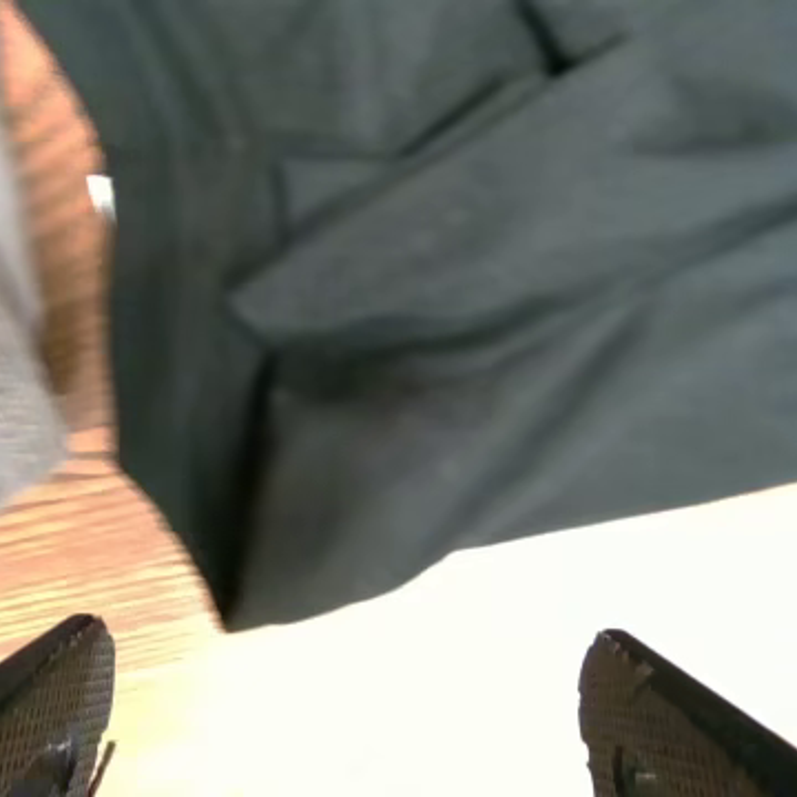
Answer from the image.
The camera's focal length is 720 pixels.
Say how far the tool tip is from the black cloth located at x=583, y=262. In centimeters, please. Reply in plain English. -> About 17.3 cm from the black cloth located at x=583, y=262.
